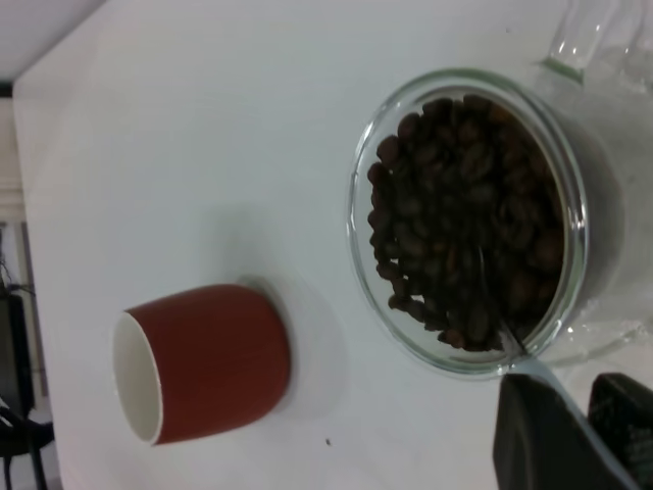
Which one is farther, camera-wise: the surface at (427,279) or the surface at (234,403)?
The surface at (234,403)
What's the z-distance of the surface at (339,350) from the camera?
35.3 cm
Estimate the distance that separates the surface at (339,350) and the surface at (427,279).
16.3 cm
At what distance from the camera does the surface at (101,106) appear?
60.1 cm
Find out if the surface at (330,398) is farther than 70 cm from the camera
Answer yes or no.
No
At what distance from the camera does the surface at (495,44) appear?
24.8 cm
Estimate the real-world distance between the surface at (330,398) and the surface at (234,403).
5.7 cm
